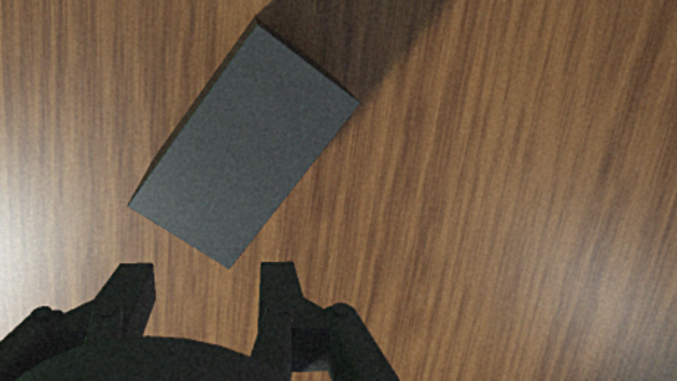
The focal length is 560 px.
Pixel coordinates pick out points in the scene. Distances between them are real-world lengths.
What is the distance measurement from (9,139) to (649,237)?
387 millimetres

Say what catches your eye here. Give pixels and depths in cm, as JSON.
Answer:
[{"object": "block", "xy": [243, 144], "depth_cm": 23.8}]

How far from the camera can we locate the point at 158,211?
242mm

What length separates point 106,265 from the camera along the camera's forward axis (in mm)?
322

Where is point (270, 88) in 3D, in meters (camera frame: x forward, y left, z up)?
(0.231, 0.029, 0.043)

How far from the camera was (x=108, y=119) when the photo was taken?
0.29 metres

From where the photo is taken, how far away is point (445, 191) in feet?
1.11

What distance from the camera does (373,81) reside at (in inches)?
12.19

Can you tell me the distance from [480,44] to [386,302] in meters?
0.17

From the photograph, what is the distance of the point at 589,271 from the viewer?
1.228 feet

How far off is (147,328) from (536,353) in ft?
0.84

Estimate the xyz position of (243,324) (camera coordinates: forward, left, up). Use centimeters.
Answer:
(35.0, 6.0, -8.4)

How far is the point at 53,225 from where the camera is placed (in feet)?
1.01

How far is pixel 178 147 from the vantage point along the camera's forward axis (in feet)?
0.77
